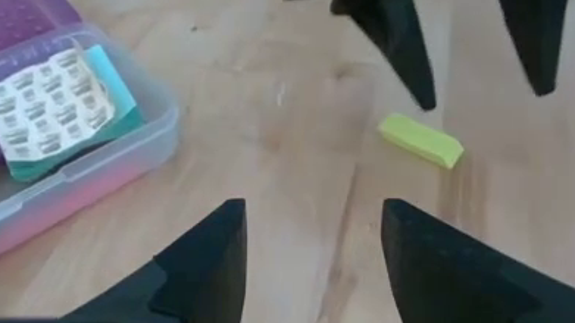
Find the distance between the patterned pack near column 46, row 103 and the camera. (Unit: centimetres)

27.2 centimetres

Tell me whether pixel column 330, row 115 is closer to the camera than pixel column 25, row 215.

no

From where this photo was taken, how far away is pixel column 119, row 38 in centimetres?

37.8 centimetres

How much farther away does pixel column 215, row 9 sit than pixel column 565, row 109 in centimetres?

9.3 centimetres

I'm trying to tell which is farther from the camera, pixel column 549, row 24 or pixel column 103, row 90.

pixel column 103, row 90

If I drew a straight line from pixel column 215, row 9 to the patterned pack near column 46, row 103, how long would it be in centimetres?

18.6 centimetres

